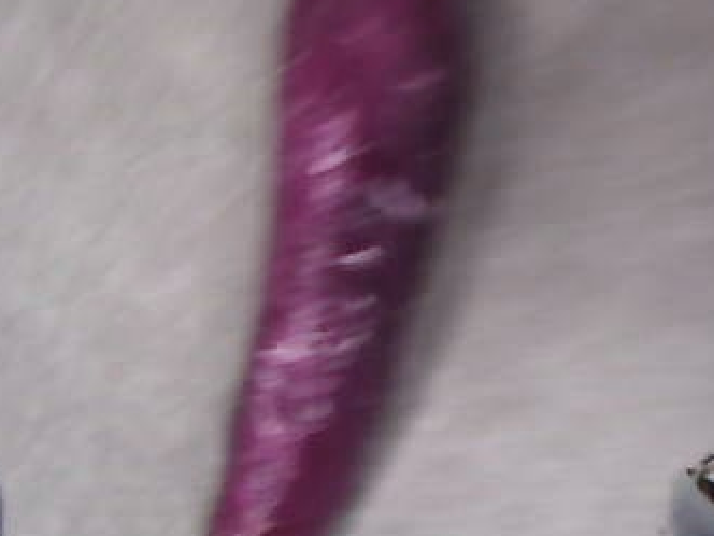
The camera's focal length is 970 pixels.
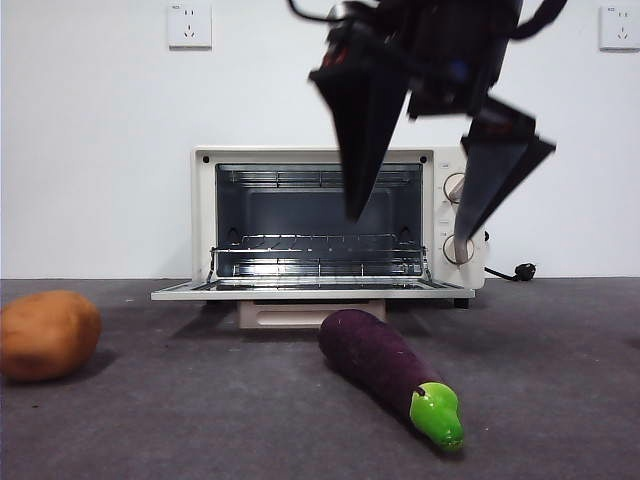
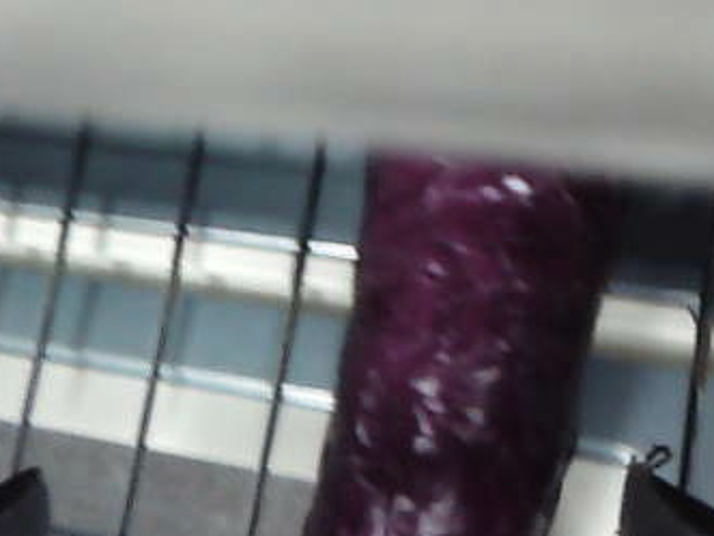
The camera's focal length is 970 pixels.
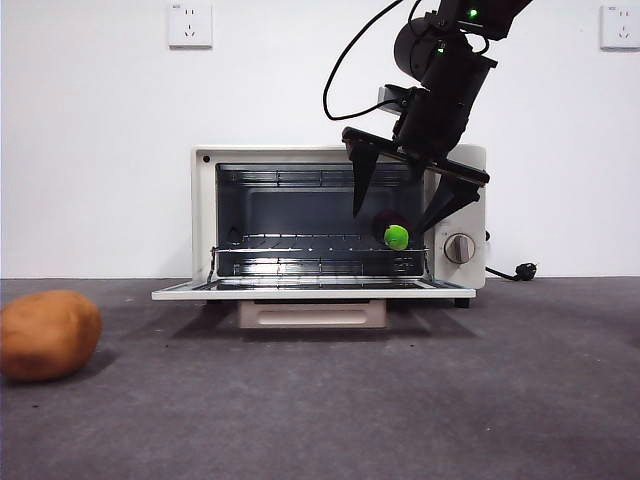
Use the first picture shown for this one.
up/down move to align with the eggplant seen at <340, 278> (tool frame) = 0.7 cm up
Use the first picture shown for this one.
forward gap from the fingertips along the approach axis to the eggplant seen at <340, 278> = 7.0 cm
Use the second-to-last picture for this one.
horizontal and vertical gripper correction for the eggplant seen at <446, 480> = 1.3 cm to the right, then 0.6 cm up
